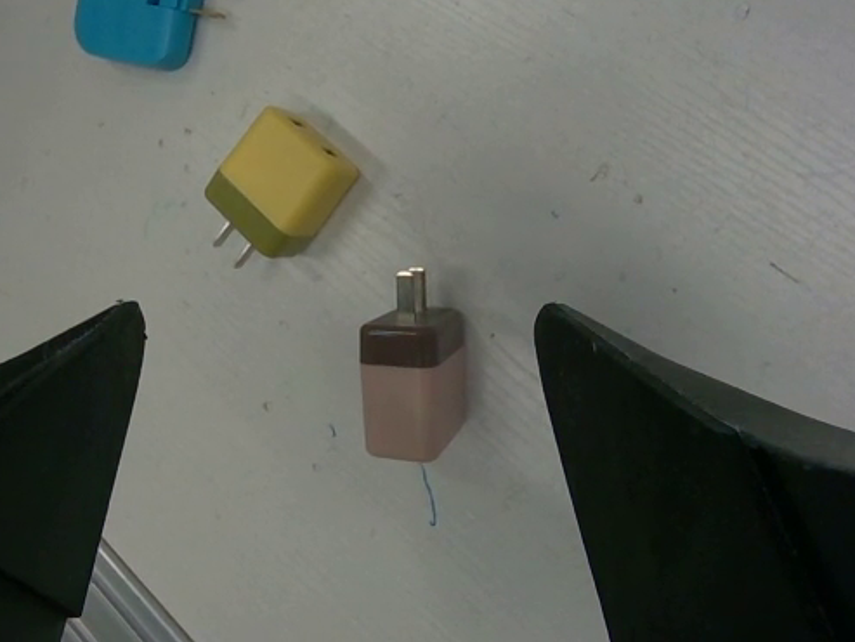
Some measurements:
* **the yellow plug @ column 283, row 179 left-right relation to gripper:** left
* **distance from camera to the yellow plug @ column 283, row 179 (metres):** 0.250
